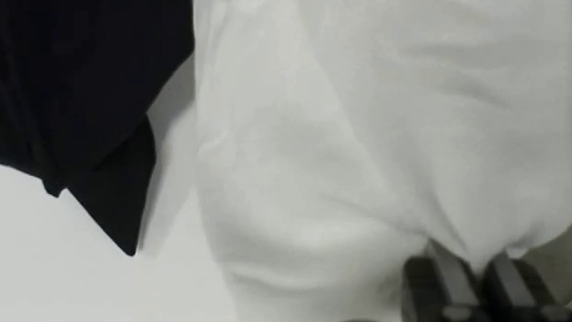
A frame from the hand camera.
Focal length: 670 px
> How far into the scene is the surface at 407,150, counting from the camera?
Close to 171 millimetres.
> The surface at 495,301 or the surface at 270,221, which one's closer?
The nearer one is the surface at 495,301.
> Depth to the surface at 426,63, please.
Approximately 173 millimetres.
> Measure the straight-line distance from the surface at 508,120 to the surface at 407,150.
26 millimetres or so.
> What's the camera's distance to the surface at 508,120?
Roughly 167 millimetres.
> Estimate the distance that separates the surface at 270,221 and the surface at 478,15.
My estimate is 77 millimetres.
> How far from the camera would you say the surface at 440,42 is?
173 millimetres or so.
